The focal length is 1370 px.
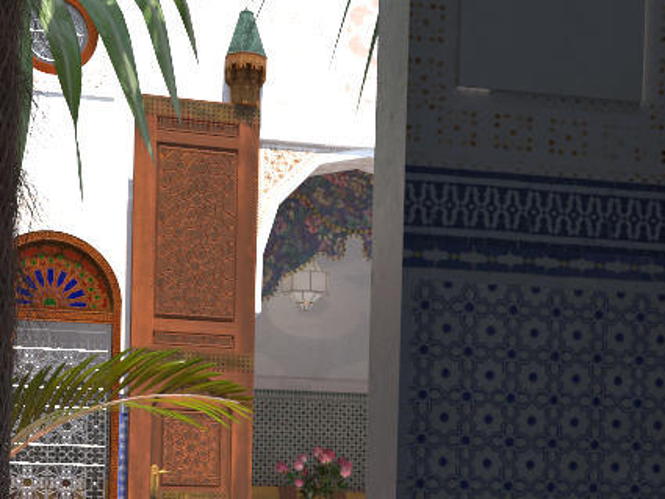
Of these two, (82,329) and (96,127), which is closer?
(96,127)

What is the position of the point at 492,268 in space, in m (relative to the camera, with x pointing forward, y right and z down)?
(1.83, 0.21, 0.03)

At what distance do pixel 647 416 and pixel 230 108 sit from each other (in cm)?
482

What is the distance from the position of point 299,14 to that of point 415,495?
17.0 feet

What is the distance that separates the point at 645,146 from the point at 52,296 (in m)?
4.71

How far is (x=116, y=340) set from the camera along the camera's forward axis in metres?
6.30

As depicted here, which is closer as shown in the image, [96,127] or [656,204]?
[656,204]

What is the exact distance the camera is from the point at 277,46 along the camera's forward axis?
669 cm

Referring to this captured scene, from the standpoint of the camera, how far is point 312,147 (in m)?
6.65

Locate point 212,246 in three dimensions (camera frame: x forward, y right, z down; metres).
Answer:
(6.39, -0.55, -0.01)

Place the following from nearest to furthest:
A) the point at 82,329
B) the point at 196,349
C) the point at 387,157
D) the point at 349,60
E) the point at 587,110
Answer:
the point at 387,157 < the point at 587,110 < the point at 196,349 < the point at 349,60 < the point at 82,329

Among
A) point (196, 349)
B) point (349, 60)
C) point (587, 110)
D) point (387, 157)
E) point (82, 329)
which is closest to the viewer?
point (387, 157)

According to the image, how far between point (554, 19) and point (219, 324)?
4558 mm

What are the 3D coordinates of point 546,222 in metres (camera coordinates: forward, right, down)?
(1.86, 0.28, -0.03)

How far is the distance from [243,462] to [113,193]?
4.44 feet

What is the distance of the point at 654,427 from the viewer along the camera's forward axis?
1849 millimetres

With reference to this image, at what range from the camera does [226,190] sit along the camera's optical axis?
6.45 m

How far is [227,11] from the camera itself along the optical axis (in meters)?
6.67

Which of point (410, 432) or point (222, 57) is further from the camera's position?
point (222, 57)

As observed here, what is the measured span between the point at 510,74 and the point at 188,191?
4615 mm

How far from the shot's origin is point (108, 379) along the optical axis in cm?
547

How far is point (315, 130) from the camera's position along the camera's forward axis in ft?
21.8

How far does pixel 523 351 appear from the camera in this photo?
1.83 m
